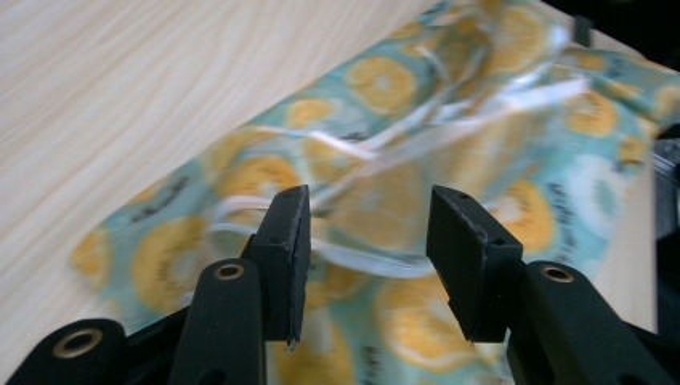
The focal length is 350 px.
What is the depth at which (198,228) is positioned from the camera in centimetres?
17.7

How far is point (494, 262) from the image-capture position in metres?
0.073

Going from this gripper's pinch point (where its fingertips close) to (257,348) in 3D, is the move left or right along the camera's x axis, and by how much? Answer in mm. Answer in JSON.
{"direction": "left", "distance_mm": 22}

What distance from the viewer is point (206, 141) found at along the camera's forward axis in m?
0.219

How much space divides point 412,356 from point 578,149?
0.475 feet

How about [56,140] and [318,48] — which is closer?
[56,140]

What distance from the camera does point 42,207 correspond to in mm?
182

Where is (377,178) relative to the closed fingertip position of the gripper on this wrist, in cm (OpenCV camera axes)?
(1.2, -1.5, 8.4)

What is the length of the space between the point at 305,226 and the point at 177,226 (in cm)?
11.0

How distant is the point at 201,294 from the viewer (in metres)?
0.061

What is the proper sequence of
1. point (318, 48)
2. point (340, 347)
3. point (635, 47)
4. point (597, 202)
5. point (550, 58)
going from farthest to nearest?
1. point (635, 47)
2. point (318, 48)
3. point (550, 58)
4. point (597, 202)
5. point (340, 347)

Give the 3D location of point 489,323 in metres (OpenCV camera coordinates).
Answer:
(0.033, 0.029, 0.076)

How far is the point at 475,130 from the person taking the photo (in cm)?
20.0

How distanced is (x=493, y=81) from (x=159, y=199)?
213 mm

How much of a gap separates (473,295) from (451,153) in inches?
5.18

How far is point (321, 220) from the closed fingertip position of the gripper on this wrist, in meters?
0.079

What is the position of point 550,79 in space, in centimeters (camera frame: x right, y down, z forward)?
(13.7, -7.4, 22.4)

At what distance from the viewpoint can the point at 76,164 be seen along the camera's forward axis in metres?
0.196

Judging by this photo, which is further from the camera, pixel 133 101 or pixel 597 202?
pixel 133 101

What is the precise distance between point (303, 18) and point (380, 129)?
12.6cm

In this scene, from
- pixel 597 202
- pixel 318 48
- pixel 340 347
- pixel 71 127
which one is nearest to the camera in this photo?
pixel 340 347

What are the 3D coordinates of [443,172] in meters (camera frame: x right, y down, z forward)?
(0.057, -0.011, 0.192)

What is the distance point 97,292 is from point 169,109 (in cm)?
11.6

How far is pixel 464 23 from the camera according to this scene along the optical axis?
269 millimetres

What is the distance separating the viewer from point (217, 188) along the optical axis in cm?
18.7

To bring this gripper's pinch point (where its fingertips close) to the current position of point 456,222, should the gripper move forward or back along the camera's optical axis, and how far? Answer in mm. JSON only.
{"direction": "back", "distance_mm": 28}

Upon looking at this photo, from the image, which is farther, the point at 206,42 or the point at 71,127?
the point at 206,42
